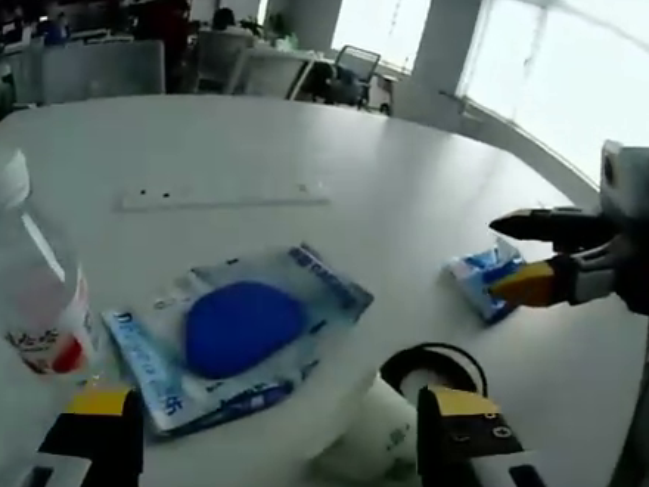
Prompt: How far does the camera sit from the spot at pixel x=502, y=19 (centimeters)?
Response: 173.0

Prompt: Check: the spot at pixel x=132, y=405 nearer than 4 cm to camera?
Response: nope

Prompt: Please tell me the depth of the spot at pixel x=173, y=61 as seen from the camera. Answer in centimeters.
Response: 176.1

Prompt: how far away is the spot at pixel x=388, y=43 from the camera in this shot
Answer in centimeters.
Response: 292.7

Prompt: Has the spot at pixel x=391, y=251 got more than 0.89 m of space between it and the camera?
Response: nope

